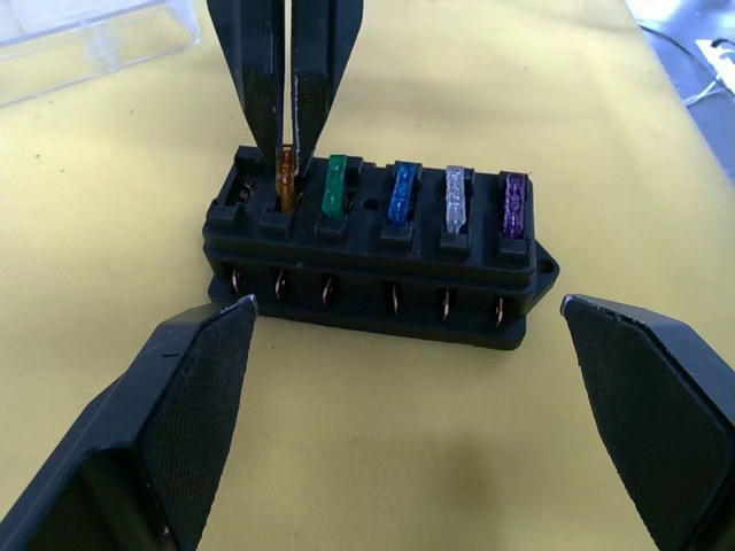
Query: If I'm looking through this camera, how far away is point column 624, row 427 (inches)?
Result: 3.1 in
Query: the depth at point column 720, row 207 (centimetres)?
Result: 17.3 cm
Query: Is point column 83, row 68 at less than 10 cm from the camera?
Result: no
